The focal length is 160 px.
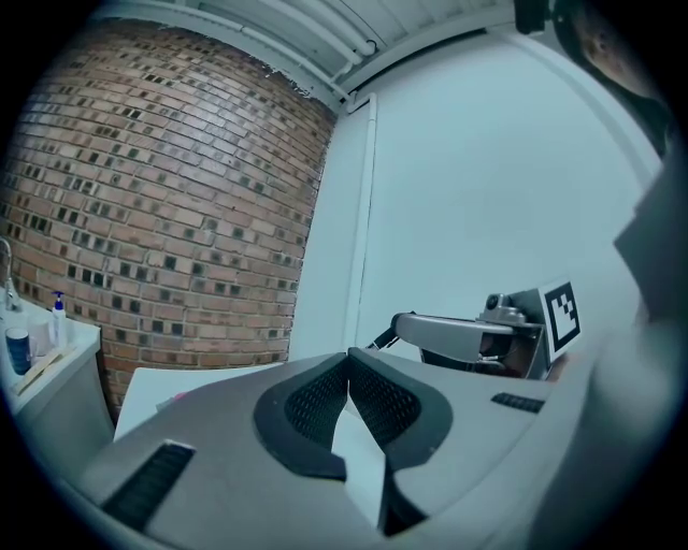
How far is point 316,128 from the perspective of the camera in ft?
2.793

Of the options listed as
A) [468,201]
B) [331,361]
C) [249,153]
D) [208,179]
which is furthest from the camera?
[249,153]

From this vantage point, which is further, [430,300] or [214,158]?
[214,158]

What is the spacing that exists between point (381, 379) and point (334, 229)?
2.230 feet

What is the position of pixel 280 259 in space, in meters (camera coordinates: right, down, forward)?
(-0.312, -0.072, 0.745)

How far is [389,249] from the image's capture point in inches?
19.57

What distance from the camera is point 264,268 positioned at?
0.692 meters

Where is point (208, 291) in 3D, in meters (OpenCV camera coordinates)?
(-0.533, 0.068, 0.520)

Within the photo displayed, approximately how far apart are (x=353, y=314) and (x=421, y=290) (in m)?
0.224

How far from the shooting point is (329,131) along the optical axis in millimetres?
930

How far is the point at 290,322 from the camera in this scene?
0.783 meters

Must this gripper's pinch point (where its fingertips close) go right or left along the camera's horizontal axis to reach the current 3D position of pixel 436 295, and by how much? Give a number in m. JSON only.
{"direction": "right", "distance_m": 0.225}

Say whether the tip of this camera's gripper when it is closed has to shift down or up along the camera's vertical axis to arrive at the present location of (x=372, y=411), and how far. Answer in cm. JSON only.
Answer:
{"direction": "down", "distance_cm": 2.8}

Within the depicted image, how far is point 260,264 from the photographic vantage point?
2.227ft

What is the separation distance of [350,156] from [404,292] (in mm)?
751

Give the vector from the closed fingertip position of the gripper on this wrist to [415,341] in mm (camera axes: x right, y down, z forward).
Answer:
(55, 6, 22)

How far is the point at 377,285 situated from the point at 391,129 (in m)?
0.725

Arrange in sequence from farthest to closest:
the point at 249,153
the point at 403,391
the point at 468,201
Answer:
the point at 249,153 → the point at 468,201 → the point at 403,391

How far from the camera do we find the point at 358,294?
0.523m

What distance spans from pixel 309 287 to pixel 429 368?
704 millimetres

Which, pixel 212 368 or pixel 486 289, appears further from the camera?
pixel 212 368

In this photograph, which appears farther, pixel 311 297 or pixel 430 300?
pixel 311 297

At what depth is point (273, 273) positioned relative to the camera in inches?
28.47

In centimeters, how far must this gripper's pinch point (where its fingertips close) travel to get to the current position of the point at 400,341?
35.9

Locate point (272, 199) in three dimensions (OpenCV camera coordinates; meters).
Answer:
(-0.349, -0.362, 0.703)

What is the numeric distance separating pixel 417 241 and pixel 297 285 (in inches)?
23.85

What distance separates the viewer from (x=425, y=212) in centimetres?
43.9
